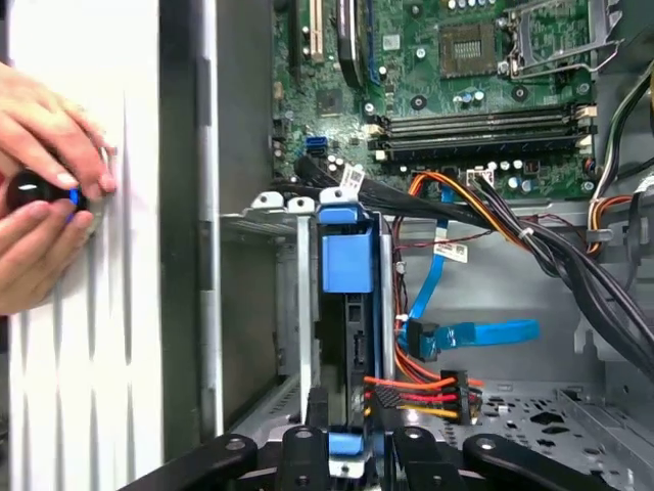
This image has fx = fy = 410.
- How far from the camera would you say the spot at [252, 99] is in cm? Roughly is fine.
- Approximately 29 cm.
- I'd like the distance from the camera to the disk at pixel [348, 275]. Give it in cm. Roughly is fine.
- Around 18 cm.
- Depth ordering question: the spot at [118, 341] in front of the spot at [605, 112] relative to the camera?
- No
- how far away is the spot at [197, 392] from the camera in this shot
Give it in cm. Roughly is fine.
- 18 cm from the camera.
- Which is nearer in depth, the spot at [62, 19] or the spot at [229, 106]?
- The spot at [229, 106] is the nearer one.
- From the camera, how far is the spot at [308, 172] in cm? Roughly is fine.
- Roughly 28 cm.
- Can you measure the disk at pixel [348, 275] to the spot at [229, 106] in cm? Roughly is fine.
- About 14 cm, straight-line.
